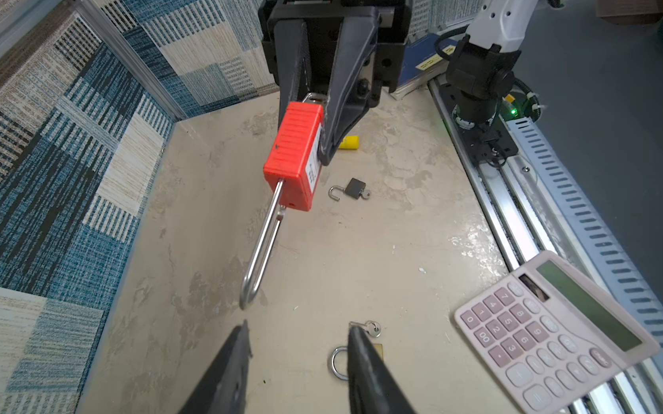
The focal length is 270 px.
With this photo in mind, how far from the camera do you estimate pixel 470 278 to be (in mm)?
414

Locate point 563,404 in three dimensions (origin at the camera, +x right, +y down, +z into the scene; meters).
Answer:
(0.239, 0.192, 0.328)

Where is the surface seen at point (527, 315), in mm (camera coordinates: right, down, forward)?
(232, 121, 363)

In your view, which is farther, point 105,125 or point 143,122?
point 143,122

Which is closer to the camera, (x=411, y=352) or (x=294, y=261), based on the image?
(x=411, y=352)

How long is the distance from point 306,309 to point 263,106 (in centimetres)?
51.9

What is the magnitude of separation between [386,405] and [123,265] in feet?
2.37

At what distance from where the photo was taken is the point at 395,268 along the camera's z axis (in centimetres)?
44.0

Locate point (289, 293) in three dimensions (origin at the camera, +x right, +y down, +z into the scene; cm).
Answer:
(-7.5, 13.6, 45.3)

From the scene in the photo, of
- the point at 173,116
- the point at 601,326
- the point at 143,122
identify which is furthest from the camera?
the point at 173,116

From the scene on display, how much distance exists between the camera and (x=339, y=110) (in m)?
0.15

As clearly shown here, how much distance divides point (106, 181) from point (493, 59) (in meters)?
0.79

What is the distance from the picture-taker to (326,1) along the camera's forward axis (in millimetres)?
165

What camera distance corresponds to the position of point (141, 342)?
0.46 m

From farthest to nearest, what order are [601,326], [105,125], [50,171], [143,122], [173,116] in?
[173,116] → [143,122] → [105,125] → [50,171] → [601,326]

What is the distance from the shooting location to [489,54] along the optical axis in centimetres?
40.0

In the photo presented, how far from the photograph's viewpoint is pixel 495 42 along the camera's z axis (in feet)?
1.28

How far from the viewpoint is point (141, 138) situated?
0.67 meters

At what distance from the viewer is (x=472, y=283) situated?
41.2 cm

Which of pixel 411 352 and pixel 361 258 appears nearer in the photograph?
pixel 411 352

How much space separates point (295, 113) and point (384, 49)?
0.282ft

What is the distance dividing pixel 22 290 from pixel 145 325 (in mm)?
201

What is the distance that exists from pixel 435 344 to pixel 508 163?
301mm
